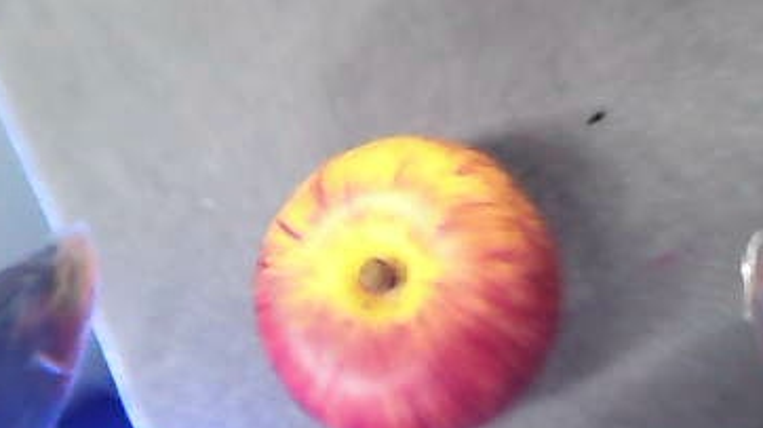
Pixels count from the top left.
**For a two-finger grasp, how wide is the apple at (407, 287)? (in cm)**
Somewhere near 6.6 centimetres.

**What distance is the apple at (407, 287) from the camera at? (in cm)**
It's about 20.0 centimetres away.

